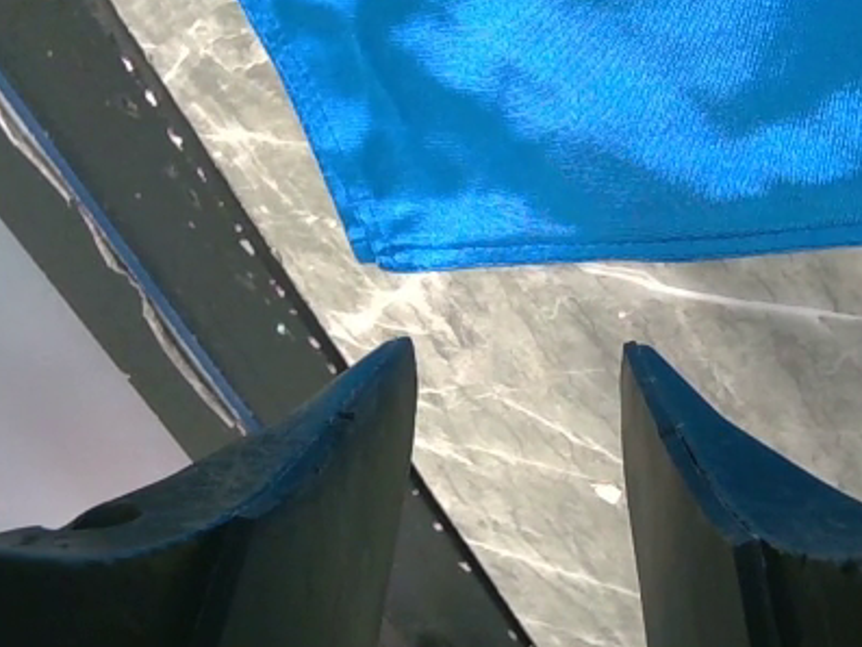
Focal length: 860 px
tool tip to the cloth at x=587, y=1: 8 cm.
